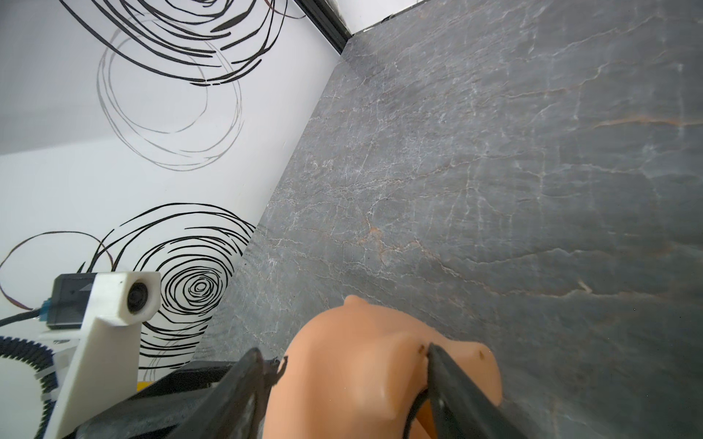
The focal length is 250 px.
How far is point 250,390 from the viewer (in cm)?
8.1

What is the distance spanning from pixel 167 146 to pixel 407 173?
1.291 feet

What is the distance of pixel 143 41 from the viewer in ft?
1.174

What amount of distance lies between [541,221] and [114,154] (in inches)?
20.51

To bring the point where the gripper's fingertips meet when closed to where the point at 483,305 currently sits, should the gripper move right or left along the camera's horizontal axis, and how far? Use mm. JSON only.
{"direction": "right", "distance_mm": 87}

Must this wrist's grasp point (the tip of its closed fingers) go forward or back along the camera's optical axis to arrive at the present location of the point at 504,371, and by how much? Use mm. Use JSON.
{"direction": "forward", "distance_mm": 41}

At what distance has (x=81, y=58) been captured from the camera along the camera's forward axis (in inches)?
12.92

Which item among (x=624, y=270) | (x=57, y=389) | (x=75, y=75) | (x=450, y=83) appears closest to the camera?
(x=624, y=270)

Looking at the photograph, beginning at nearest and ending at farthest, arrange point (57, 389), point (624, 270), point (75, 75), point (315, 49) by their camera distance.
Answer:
point (624, 270)
point (57, 389)
point (75, 75)
point (315, 49)

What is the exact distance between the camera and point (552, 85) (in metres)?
0.174

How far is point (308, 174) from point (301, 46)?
270 mm

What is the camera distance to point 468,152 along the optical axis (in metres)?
0.201

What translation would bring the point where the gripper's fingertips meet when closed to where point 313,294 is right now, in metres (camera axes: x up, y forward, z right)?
(-0.027, 0.175, -0.033)

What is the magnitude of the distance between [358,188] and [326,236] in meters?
0.064

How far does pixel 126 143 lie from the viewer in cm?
37.4

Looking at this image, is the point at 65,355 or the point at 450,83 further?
the point at 450,83

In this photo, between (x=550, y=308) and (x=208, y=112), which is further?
(x=208, y=112)

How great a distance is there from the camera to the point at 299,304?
0.922ft

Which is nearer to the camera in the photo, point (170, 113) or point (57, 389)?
point (57, 389)

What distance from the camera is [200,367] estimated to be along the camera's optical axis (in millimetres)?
179

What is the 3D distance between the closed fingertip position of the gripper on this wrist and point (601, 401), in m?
0.119

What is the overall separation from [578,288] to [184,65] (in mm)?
526

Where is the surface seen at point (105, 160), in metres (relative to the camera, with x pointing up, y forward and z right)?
(0.080, 0.365, -0.354)

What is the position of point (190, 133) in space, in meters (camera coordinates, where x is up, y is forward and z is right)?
(0.134, 0.416, -0.258)

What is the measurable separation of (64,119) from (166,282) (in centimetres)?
26.7

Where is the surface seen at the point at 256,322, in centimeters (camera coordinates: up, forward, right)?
(-12.9, 32.8, -11.6)

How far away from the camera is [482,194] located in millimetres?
181
